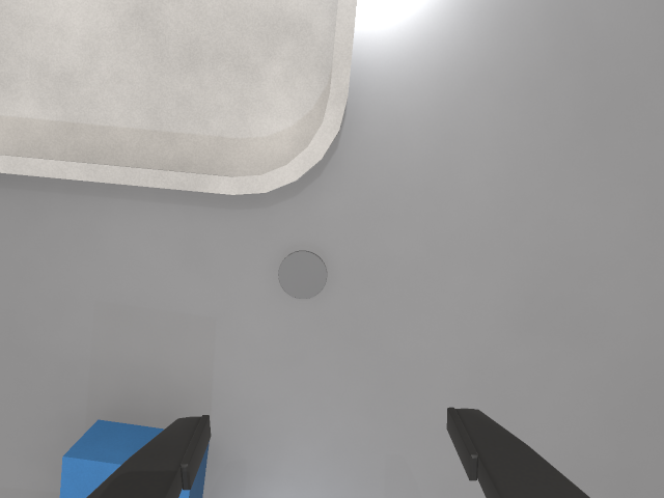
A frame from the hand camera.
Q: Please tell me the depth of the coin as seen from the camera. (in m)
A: 0.214m.
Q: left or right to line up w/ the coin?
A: Looks like left.
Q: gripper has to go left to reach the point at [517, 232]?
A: no
